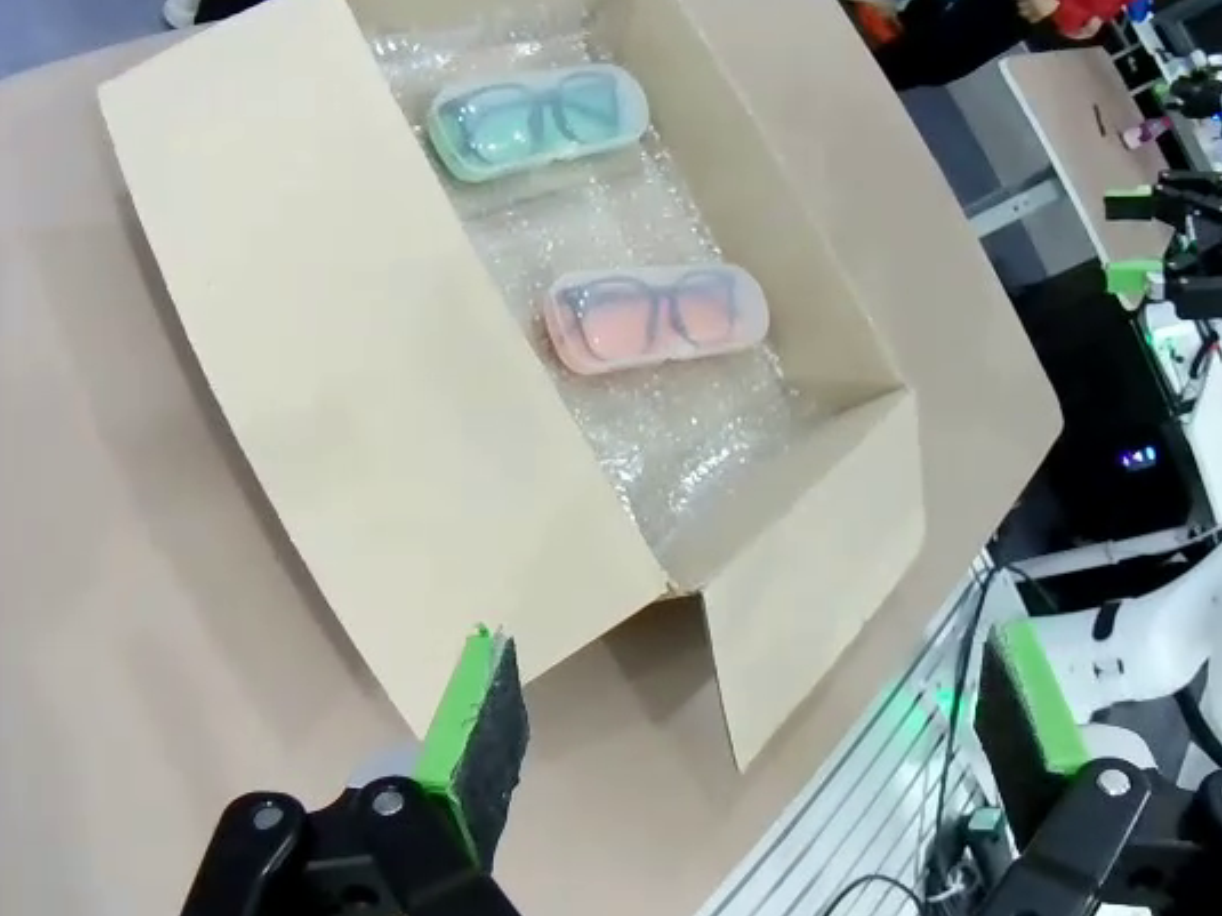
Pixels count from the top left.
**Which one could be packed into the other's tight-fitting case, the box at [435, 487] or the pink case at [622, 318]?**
The pink case.

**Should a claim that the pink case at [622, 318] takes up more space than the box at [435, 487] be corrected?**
Yes.

